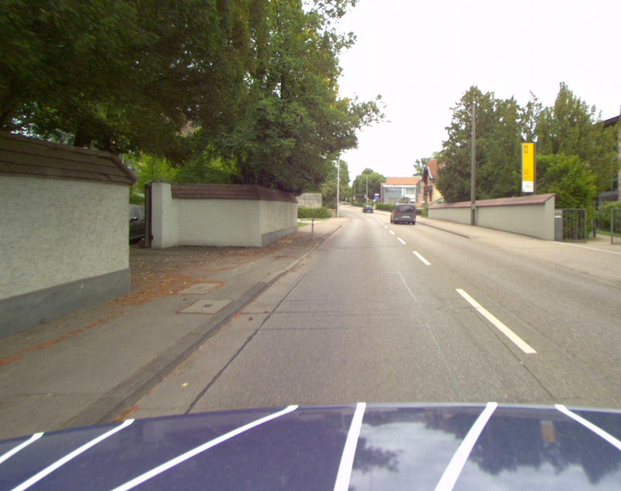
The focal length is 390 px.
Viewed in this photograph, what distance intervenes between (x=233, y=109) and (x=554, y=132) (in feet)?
78.0

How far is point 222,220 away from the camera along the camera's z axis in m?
14.7

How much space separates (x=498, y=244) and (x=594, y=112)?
11.2m

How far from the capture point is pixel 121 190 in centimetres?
656

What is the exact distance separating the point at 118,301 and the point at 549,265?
1061 centimetres

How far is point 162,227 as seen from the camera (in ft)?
44.4

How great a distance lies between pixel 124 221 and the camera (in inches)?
267

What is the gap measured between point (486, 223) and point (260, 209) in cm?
1765

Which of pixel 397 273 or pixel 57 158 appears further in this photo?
pixel 397 273

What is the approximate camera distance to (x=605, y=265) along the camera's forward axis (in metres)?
10.2

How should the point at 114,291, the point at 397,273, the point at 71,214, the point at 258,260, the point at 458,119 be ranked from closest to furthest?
1. the point at 71,214
2. the point at 114,291
3. the point at 397,273
4. the point at 258,260
5. the point at 458,119

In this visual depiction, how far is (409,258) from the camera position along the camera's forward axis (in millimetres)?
12043

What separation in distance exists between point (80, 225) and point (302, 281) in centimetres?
453

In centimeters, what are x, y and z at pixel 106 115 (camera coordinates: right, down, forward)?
(-220, -144, 449)

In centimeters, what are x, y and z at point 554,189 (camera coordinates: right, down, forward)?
(1210, -269, 1751)

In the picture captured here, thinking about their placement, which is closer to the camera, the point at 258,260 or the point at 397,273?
the point at 397,273

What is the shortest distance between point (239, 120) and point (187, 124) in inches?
32.9

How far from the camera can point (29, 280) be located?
5.08 meters

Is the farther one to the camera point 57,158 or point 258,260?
point 258,260

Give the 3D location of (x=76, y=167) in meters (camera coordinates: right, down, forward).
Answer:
(-3.24, -1.13, 5.91)

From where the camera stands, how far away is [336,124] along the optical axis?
44.3 feet

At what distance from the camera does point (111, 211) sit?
6.43 m

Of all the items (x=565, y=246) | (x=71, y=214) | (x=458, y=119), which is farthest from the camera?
(x=458, y=119)
